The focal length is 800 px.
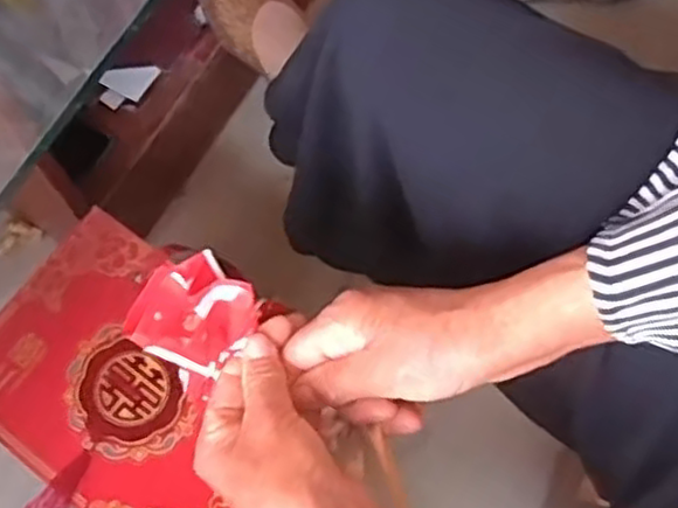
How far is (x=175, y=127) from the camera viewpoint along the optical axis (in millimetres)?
842

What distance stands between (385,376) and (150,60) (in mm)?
564

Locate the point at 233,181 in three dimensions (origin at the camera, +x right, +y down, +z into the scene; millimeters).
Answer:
(-118, -80, 882)

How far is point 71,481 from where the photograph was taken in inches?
22.29

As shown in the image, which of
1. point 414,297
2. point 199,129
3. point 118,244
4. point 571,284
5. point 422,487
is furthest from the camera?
point 199,129

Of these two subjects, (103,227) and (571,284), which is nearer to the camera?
(571,284)

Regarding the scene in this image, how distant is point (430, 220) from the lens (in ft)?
1.588

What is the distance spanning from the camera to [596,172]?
0.382m

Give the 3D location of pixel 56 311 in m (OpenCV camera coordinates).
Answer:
(-0.225, 0.046, 0.617)

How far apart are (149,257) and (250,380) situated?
27.2 cm

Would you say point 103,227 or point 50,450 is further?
point 103,227

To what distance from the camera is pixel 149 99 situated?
0.811 m

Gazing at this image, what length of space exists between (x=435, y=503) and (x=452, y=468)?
1.48 inches

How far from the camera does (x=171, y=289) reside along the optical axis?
39.6 centimetres

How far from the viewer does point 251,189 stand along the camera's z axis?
34.66 inches

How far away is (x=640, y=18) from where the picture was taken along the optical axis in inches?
38.00

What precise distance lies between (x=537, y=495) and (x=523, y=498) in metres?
0.013

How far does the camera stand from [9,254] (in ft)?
2.855

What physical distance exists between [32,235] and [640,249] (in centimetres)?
71.1

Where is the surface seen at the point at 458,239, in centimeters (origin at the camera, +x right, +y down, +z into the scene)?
(6.9, -0.8, 47.5)

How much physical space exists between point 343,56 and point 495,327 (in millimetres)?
188

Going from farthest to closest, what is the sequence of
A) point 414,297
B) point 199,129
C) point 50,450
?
1. point 199,129
2. point 50,450
3. point 414,297

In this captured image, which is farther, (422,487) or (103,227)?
(422,487)
